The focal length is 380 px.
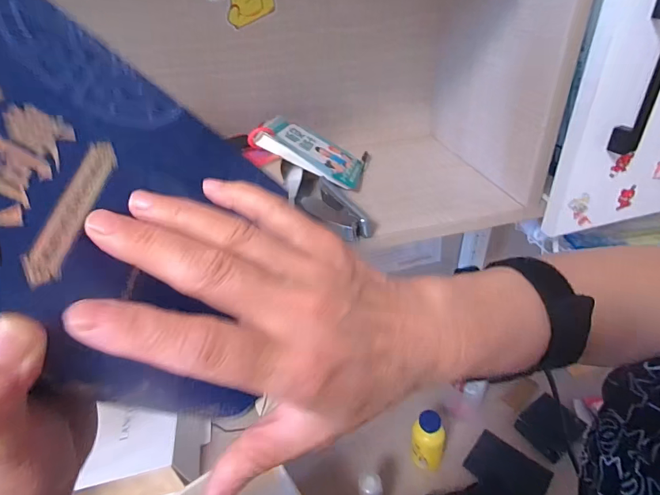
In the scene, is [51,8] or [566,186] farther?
[566,186]

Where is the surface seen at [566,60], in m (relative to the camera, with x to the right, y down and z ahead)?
(0.223, -0.176, 0.358)

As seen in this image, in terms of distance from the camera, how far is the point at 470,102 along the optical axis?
52.4cm

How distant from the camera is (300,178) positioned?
49.8 centimetres

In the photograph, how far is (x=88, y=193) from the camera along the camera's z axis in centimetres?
16.3

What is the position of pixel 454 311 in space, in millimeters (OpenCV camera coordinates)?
(64, 32, 194)

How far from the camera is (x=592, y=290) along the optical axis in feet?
0.805

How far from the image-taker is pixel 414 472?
0.693 m

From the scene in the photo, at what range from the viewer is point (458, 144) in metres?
0.581

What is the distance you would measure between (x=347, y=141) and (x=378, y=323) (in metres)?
0.526

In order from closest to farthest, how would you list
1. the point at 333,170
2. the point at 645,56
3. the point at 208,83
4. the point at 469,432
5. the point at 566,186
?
the point at 645,56, the point at 566,186, the point at 333,170, the point at 208,83, the point at 469,432

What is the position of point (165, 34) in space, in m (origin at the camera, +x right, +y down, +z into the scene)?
(-0.218, -0.282, 0.502)

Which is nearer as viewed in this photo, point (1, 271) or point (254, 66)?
point (1, 271)

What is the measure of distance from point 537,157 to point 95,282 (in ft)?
1.407

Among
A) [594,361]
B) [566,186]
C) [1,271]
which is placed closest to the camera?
[1,271]

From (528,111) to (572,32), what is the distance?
0.265ft

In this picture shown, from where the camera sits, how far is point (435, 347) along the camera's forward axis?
0.183 metres

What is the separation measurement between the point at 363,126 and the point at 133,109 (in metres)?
0.489

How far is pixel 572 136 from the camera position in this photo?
1.214ft

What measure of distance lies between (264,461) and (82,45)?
0.698ft

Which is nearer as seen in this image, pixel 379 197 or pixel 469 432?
pixel 379 197

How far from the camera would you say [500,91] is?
0.453 m

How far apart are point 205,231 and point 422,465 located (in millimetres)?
707
